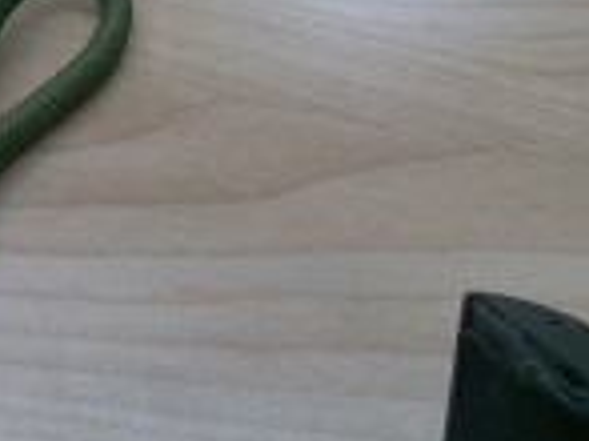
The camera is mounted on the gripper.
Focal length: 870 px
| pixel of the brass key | Not in frame |
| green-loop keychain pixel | (x=30, y=50) |
